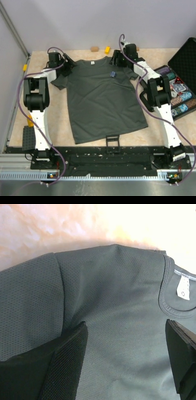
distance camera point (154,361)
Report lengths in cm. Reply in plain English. Around 22.0 cm.
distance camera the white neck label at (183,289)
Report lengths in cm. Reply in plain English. Around 23.1 cm.
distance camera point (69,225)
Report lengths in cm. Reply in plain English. Around 13.8 cm.
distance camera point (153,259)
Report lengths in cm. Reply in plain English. Around 17.6 cm.
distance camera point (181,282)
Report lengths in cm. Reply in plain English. Around 22.5 cm.
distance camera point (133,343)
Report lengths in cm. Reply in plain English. Around 19.5 cm.
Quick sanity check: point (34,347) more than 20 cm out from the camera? no
